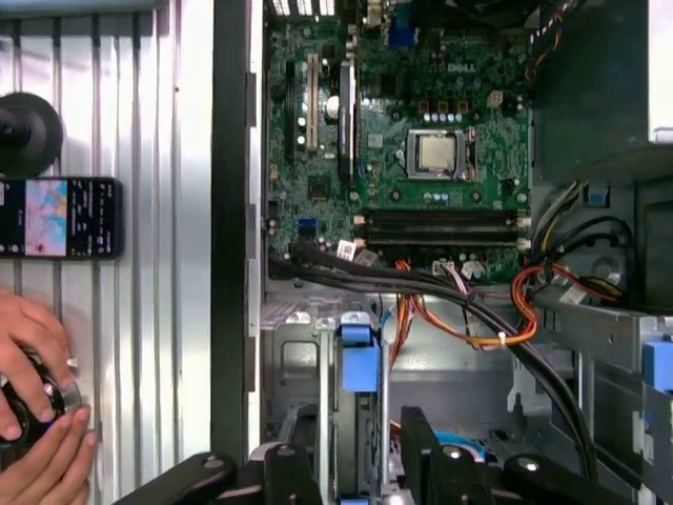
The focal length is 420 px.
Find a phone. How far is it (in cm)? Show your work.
Pixel: (55, 218)
Edge pixels: (61, 178), (61, 258)
Span in the image = 258 − 178 = 80 px
True span ≈ 7.7 cm
Distance = focal length × true span ÷ span in the image = 420 × 7.7 ÷ 80 = 40.4 cm
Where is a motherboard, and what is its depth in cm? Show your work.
Pixel: (398, 157)
Edge pixels: (268, 139), (527, 146)
Span in the image = √((527 − 268)² + (146 − 139)²) = 259 px
True span ≈ 24.4 cm
Distance = focal length × true span ÷ span in the image = 420 × 24.4 ÷ 259 = 39.6 cm
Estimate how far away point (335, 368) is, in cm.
25.0
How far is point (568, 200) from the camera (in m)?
0.371
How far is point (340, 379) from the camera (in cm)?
25.0
